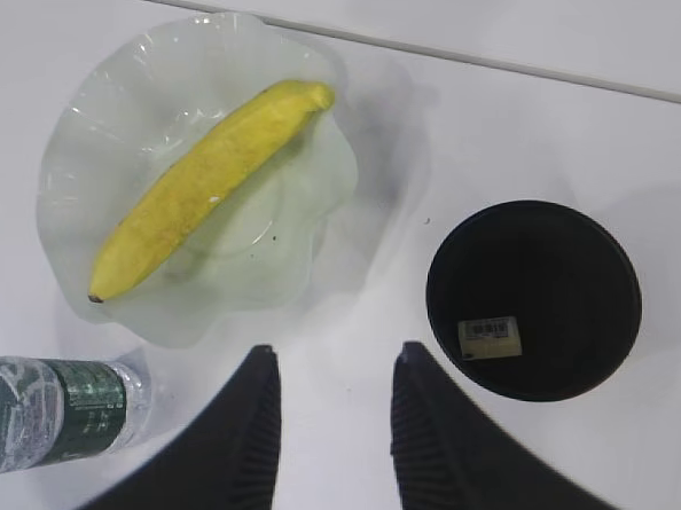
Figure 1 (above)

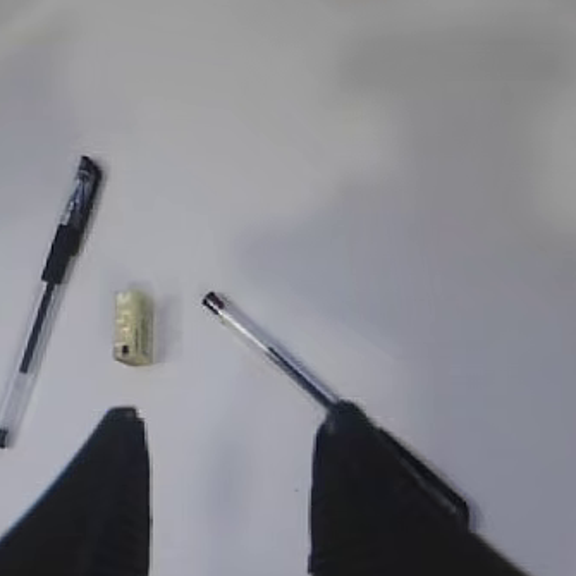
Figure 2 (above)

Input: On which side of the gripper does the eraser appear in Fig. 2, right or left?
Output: left
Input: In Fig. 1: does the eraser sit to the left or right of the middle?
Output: right
